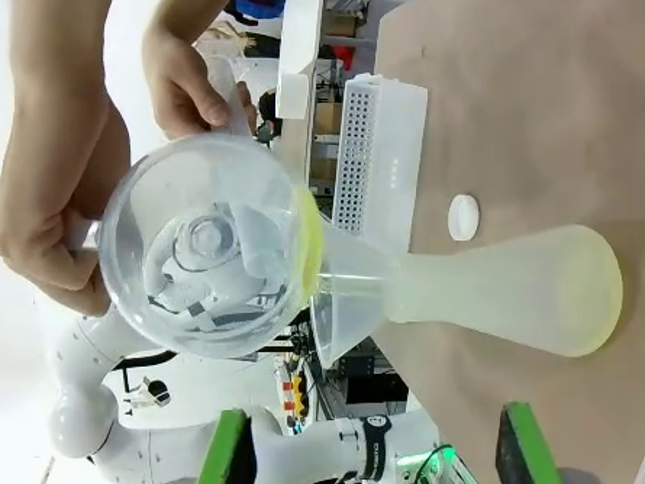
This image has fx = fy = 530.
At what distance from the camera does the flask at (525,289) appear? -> 332 millimeters
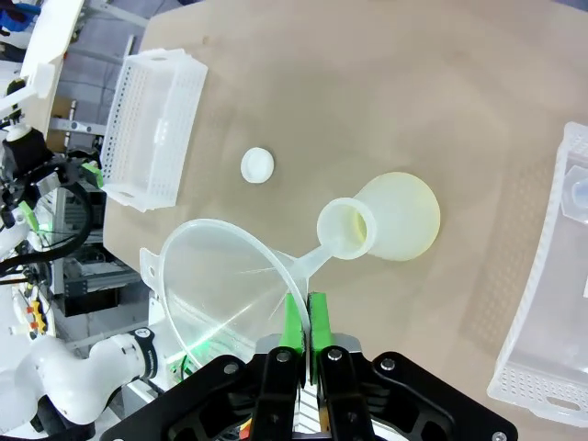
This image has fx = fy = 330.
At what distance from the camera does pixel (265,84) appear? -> 485 millimeters
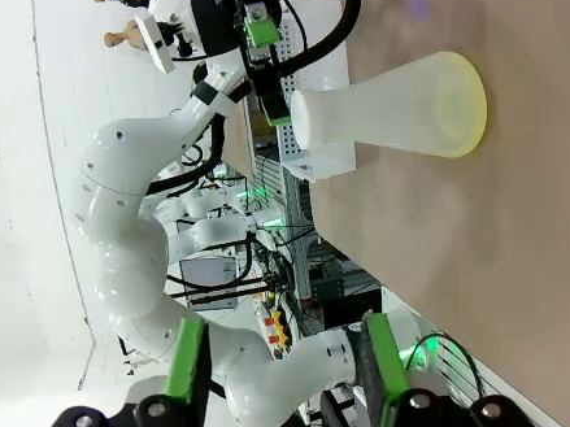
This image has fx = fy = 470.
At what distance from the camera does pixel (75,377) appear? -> 4114 millimeters
